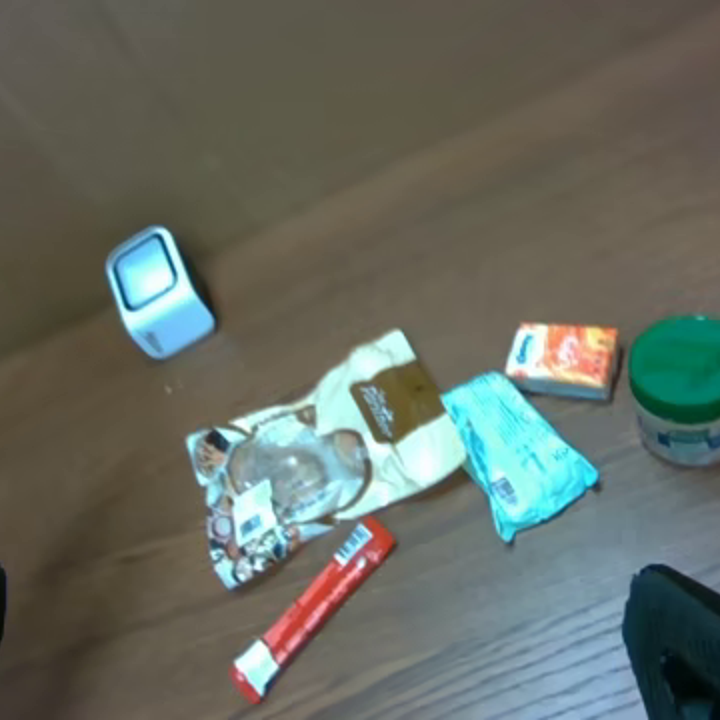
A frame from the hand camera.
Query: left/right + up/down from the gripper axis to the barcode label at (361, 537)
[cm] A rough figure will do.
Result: 3 cm right, 26 cm down.
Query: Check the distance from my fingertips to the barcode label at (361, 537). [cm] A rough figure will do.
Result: 42 cm.
